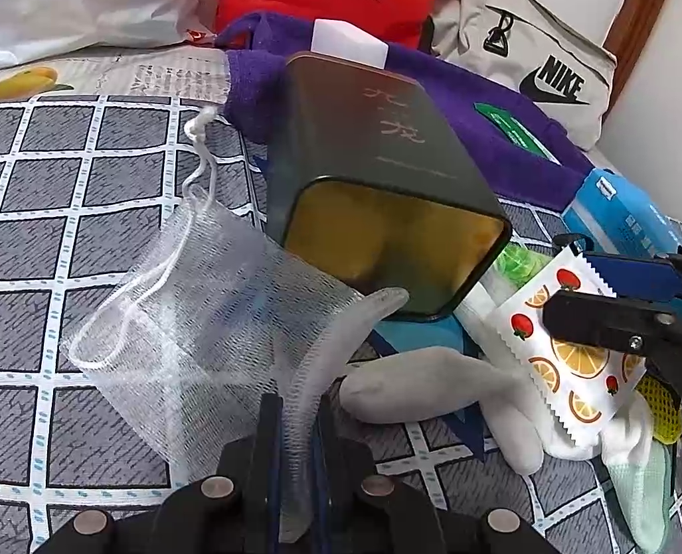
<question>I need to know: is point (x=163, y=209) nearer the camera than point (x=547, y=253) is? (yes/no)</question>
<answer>yes</answer>
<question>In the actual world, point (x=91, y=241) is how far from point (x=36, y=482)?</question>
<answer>about 9.7cm</answer>
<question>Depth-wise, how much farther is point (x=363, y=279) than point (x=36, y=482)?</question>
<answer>about 7.1cm</answer>
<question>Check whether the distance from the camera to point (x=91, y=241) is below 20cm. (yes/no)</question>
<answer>yes</answer>
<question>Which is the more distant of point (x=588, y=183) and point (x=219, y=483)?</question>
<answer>point (x=588, y=183)</answer>
